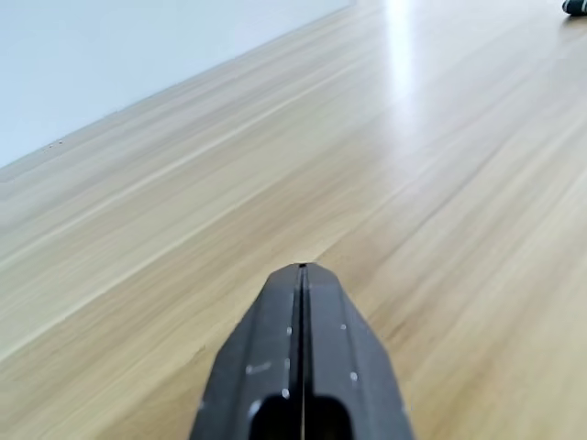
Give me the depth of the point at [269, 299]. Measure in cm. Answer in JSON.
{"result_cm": 7.2}
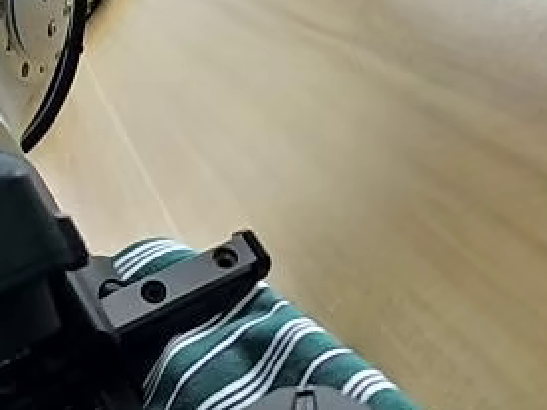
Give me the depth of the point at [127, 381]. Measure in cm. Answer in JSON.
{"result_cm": 14.8}
